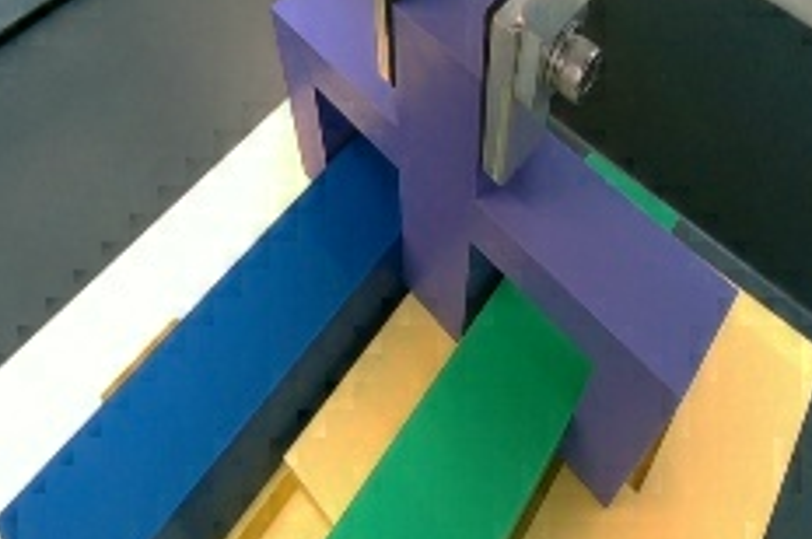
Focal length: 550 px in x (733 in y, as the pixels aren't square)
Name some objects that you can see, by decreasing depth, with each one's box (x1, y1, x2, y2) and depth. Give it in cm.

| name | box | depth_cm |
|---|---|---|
| green block | [584, 150, 679, 231] | 19.4 |
| yellow wooden board | [287, 298, 455, 522] | 18.6 |

